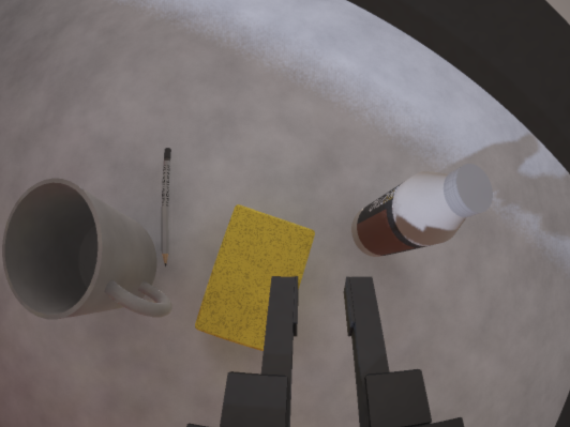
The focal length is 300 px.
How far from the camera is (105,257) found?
150 mm

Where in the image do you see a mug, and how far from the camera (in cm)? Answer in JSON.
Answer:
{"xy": [68, 255], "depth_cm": 21.9}

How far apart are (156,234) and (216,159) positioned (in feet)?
0.30

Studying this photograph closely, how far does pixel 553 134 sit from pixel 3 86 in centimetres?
237.2

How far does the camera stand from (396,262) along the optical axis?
28.1 centimetres

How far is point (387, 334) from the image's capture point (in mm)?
263

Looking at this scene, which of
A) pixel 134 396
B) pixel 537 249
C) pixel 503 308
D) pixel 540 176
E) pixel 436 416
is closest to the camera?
pixel 134 396

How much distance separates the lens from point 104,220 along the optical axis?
0.516 feet

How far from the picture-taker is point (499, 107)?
35.9 centimetres

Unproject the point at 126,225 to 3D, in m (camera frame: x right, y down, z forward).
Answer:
(-0.119, 0.010, 0.201)

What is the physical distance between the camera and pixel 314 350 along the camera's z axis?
25.2cm

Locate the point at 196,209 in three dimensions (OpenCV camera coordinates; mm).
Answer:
(-83, -4, 268)

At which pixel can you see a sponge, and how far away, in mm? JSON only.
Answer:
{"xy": [250, 273], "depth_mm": 226}

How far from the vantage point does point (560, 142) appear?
127.2 centimetres

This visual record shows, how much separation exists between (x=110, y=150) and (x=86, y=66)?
5.56 inches

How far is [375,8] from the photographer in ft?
4.11

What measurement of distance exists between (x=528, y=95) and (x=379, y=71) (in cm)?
181.0

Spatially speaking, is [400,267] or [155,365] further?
[400,267]

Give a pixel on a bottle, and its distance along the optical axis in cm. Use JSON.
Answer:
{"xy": [421, 211], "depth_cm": 17.1}

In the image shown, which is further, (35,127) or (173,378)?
(35,127)

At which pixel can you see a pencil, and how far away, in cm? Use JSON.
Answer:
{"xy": [165, 203], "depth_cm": 25.9}
